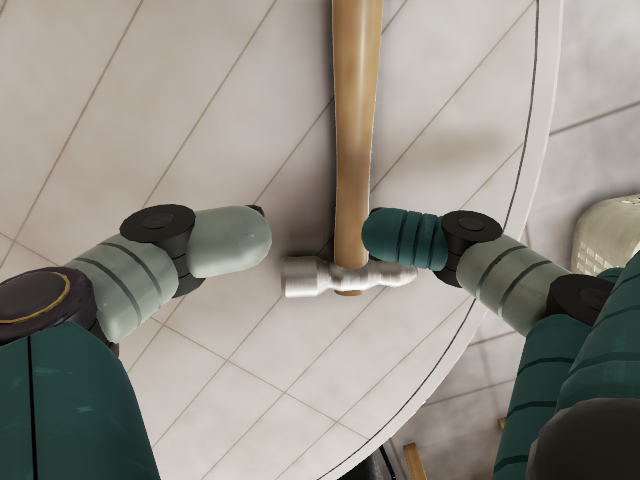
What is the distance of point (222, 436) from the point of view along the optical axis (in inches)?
14.32

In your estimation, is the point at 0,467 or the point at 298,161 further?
the point at 298,161

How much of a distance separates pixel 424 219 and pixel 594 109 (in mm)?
1085

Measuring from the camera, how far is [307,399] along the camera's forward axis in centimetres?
34.9

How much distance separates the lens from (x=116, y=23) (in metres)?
0.23

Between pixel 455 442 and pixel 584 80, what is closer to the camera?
pixel 584 80

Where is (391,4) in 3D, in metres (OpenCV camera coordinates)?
(0.044, -0.144, 0.230)

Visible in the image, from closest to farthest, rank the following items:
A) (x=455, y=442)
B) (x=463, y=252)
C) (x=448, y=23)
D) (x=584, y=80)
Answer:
(x=463, y=252) → (x=448, y=23) → (x=584, y=80) → (x=455, y=442)

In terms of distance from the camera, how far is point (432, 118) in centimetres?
25.7

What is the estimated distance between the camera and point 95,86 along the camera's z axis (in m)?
0.24

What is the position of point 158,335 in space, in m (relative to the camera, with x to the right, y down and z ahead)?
(-0.136, 0.080, 0.316)

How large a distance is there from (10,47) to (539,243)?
1.22 meters

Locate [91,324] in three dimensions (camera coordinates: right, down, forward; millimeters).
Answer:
(-76, 28, 125)

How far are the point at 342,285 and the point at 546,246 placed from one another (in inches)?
41.86

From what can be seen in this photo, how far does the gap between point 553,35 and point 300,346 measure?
290 millimetres

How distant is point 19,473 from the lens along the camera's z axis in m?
0.08

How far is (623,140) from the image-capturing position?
1000 mm

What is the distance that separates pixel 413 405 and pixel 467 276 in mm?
249

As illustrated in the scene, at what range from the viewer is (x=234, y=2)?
22.6 cm

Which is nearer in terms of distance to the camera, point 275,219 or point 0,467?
point 0,467

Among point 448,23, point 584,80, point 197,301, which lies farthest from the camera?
point 584,80

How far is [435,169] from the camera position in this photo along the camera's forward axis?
0.886ft

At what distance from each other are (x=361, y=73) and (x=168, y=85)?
124 mm
